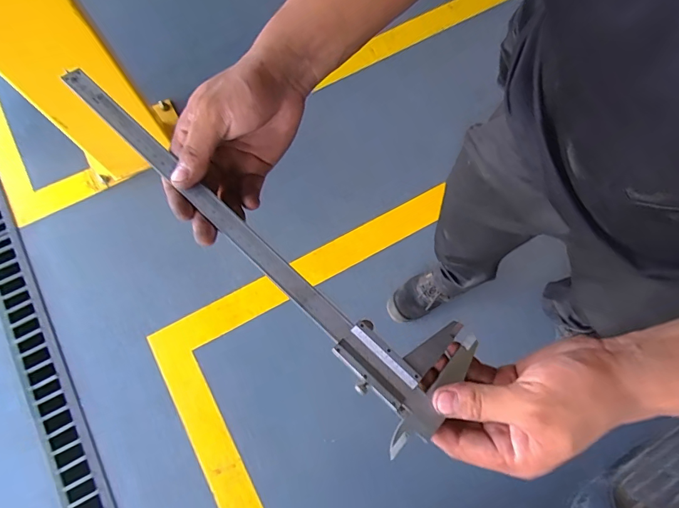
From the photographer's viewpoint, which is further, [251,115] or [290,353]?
[290,353]

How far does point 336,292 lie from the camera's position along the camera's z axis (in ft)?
4.182

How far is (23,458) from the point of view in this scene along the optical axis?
3.636ft

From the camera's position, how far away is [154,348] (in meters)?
1.185

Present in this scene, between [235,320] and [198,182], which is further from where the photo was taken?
[235,320]

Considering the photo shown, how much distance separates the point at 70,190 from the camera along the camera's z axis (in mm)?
1330

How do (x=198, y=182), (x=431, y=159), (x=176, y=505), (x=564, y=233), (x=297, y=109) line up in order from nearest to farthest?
1. (x=198, y=182)
2. (x=297, y=109)
3. (x=564, y=233)
4. (x=176, y=505)
5. (x=431, y=159)

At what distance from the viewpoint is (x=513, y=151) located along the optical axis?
0.525m

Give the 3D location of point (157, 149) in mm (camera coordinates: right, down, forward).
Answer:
(-146, -84, 333)

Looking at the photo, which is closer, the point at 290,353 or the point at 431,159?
the point at 290,353

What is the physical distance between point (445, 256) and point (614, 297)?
289 millimetres

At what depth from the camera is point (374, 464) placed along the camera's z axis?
3.879 feet

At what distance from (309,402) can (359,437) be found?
0.176 m

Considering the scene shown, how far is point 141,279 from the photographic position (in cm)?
125.7

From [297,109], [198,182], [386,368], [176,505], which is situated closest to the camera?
[386,368]

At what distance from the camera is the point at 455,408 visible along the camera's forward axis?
10.83 inches

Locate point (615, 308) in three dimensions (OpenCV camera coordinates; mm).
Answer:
(457, 90, 687)

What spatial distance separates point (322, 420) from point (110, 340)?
649 millimetres

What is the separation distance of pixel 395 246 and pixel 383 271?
0.089 metres

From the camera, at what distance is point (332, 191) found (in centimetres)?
137.0

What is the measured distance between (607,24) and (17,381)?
4.756 feet

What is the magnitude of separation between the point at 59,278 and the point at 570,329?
1.459 m

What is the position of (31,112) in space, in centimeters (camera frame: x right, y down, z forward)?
(-106.6, -48.8, 143.4)
